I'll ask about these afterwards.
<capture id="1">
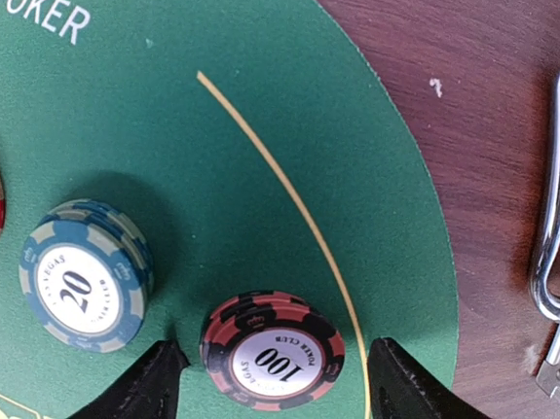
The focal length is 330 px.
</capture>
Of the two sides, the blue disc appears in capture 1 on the left.
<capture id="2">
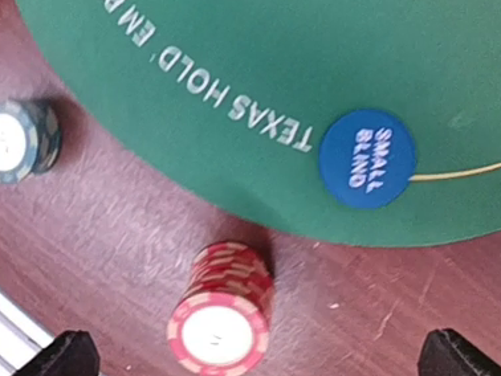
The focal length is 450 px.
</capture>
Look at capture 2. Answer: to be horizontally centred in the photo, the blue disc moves left.
